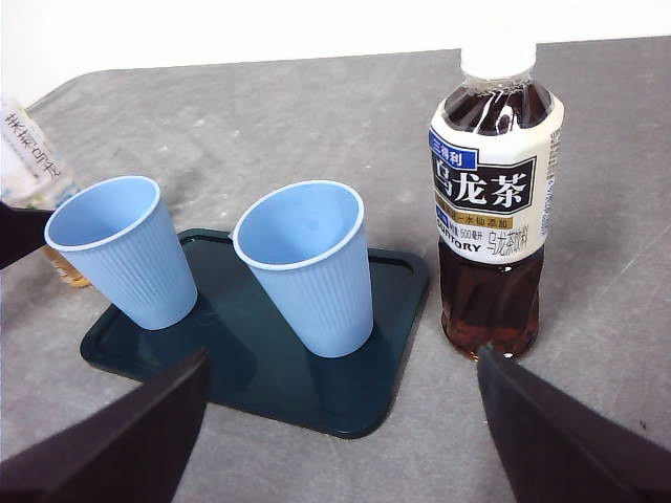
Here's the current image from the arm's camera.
Operator: Hey, can you tell me if the bottle at pixel <495, 131> is narrower than 0.028 metres? Yes or no?
Robot: no
Operator: Measured from the camera's view, what's the offset of the tray at pixel <266, 376> from the bottle at pixel <495, 131> in left/right, up/down and forward/back?
Robot: 0.118 metres to the left, 0.139 metres down, 0.137 metres forward
